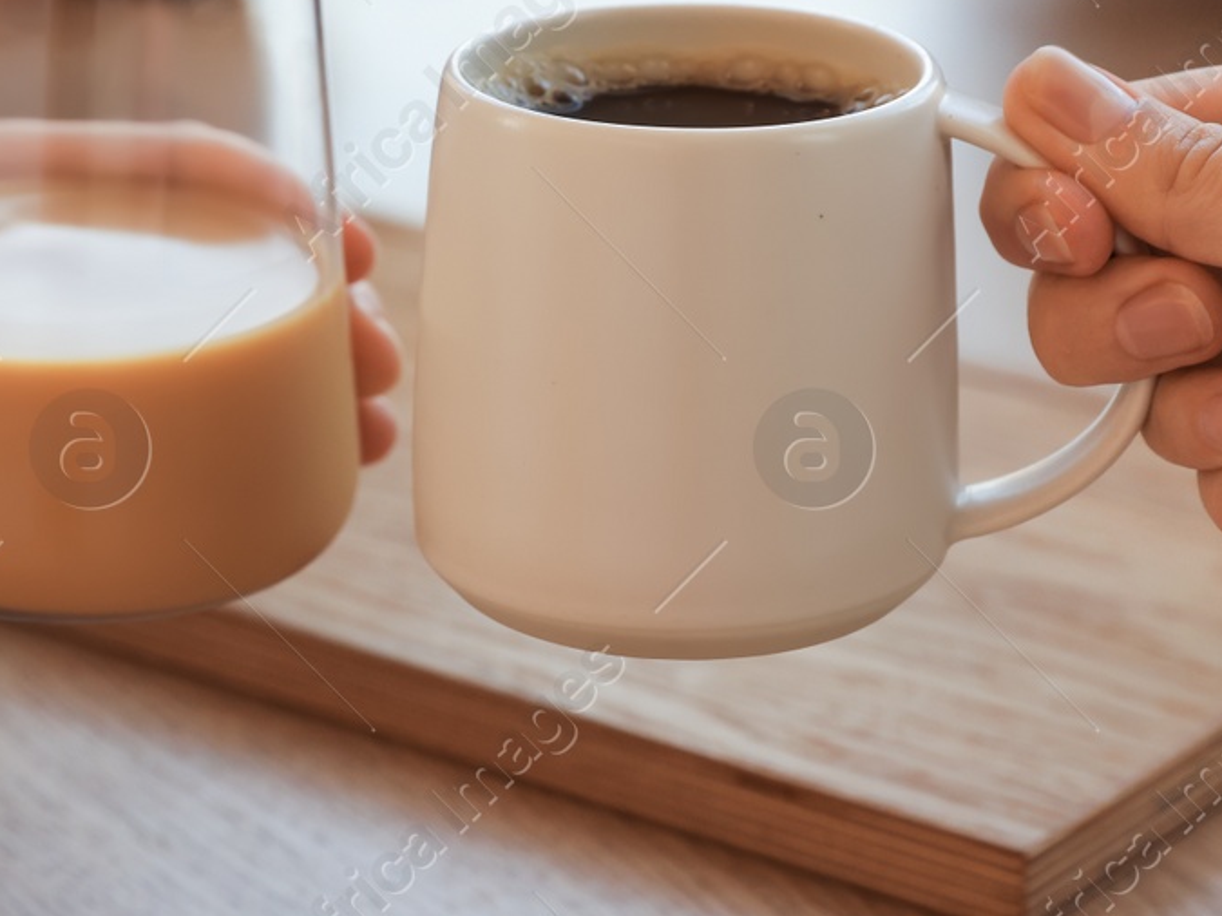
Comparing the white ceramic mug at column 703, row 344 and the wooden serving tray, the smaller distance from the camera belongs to the white ceramic mug.
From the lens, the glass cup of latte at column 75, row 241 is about 56.4 cm away.
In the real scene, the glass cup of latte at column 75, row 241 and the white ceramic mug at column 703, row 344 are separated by 10.7 cm, point to point.
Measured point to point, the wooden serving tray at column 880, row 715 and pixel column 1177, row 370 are 7.7 cm apart.
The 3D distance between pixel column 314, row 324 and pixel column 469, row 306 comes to 3.9 cm.
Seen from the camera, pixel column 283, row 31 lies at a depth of 55.8 cm.
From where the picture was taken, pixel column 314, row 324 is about 56.2 cm away.
